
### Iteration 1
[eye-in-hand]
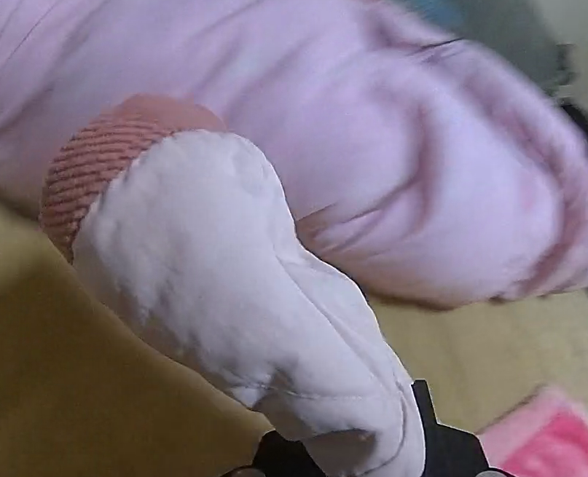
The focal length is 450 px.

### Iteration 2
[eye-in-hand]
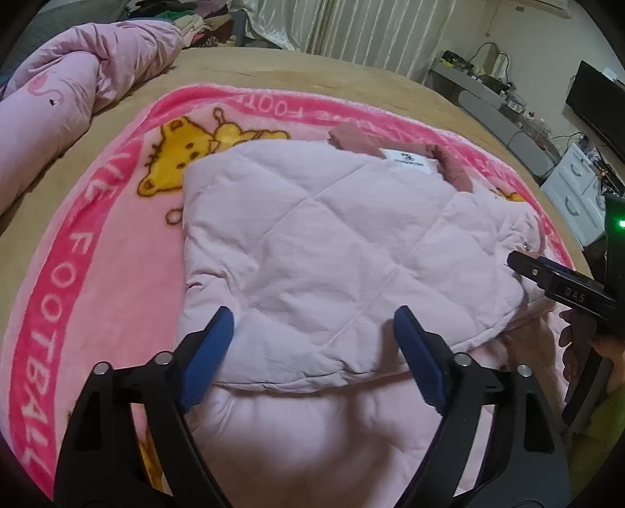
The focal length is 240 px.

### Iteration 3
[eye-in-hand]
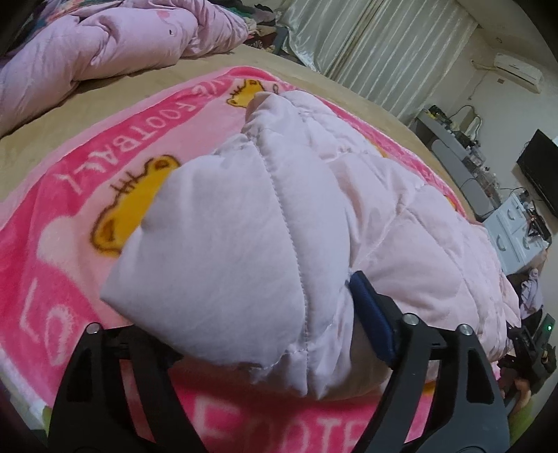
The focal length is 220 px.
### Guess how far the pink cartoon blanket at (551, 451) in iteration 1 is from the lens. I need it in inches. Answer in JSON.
{"value_in": 17.9}

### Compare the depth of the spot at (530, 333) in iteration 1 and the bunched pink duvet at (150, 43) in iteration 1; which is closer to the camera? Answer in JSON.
{"value": "bunched pink duvet at (150, 43) in iteration 1"}

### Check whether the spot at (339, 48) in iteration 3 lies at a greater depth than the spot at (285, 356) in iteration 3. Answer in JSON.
{"value": true}

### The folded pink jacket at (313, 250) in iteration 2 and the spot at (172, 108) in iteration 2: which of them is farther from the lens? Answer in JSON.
{"value": "spot at (172, 108) in iteration 2"}

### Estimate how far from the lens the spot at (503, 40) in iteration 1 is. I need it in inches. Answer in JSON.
{"value_in": 47.3}

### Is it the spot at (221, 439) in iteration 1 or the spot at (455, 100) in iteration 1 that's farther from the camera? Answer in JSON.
{"value": "spot at (455, 100) in iteration 1"}

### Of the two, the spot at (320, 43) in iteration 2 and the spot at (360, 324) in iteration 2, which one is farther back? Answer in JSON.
{"value": "spot at (320, 43) in iteration 2"}

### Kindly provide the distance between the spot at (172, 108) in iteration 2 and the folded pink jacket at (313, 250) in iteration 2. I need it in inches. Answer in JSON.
{"value_in": 17.3}

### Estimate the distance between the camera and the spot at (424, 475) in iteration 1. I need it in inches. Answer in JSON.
{"value_in": 3.1}

